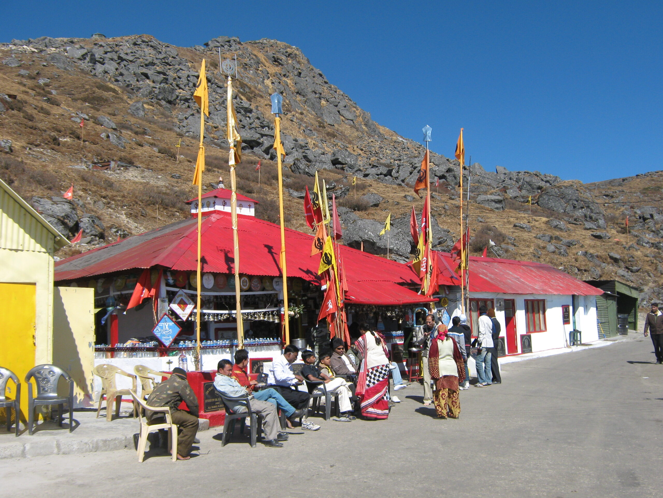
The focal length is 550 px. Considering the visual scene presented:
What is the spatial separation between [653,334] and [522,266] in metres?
9.96

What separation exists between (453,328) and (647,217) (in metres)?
48.8

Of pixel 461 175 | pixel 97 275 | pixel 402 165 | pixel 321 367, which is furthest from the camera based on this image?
pixel 402 165

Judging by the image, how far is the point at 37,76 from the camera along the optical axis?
187ft

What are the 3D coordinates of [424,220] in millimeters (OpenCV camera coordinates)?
(2568, -801, 15180)

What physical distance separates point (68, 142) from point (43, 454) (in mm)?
38941

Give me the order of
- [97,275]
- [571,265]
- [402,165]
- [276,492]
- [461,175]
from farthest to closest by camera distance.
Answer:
1. [402,165]
2. [571,265]
3. [461,175]
4. [97,275]
5. [276,492]

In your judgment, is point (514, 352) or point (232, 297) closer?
point (232, 297)

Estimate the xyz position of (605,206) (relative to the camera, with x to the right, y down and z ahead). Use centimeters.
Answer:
(3219, -501, 6431)

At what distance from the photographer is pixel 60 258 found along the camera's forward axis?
75.9 ft

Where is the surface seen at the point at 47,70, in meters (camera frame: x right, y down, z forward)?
(-31.30, -19.64, 60.38)

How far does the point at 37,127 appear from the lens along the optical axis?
134 feet

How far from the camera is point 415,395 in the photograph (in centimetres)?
1156

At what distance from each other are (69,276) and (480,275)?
44.4 feet

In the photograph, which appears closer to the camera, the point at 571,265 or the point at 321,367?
the point at 321,367

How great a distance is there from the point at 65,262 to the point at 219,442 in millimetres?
11649

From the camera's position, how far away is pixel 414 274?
1850 centimetres

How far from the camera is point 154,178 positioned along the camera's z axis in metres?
39.1

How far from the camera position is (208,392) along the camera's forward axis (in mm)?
8602

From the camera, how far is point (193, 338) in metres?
12.5

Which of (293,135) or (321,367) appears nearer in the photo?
(321,367)

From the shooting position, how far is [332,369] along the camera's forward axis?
9570 mm

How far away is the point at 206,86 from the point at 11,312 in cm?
612
